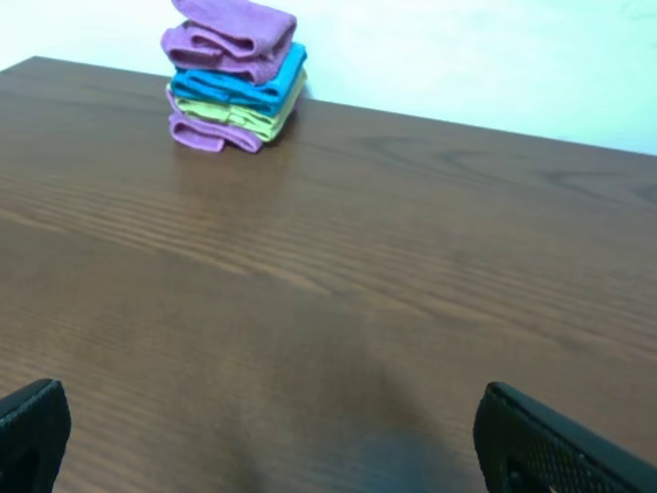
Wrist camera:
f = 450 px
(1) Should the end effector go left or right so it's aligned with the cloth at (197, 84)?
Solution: Going by the photo, left.
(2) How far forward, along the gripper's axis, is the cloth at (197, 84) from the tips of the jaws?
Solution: 40.7 centimeters from the fingertips.
